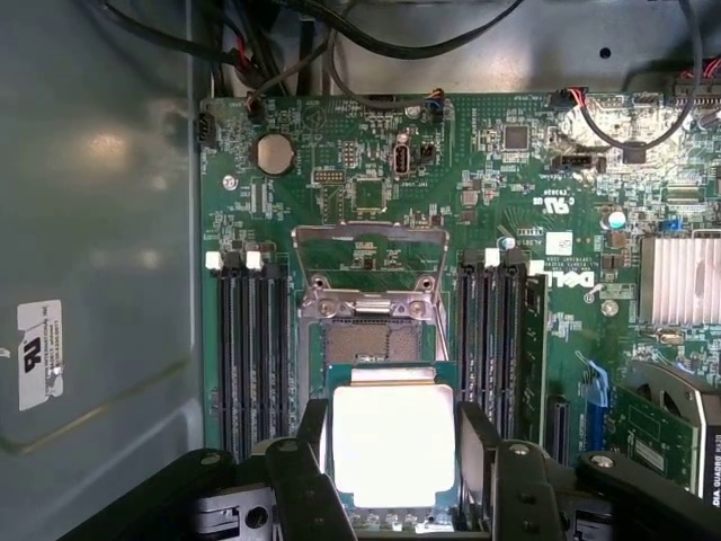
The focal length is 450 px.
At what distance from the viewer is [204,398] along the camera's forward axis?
0.243 m

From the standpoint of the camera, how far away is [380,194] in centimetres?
23.0

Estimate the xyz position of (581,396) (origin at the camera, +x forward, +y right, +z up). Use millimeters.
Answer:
(231, 117, -63)

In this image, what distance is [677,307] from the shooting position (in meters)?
0.216

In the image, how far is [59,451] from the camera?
13.8 cm

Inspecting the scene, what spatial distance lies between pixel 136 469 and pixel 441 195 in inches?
7.40

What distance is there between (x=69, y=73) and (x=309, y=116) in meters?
0.114

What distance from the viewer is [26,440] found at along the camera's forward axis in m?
0.126

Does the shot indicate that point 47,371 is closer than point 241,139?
Yes

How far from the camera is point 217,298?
0.767 ft

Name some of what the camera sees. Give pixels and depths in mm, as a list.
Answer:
- green motherboard [372, 192]: 231 mm
- thin square cpu [391, 443]: 135 mm
- white paper label [39, 353]: 130 mm
- smooth grey case wall [101, 170]: 158 mm

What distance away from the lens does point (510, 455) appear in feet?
0.328

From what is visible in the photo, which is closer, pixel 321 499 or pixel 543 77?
pixel 321 499

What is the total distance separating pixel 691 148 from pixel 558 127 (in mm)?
66

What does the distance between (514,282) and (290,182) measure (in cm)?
12.7

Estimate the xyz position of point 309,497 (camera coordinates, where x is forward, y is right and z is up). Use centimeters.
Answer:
(8.2, -0.9, -4.1)

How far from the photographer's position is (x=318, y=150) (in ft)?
0.759
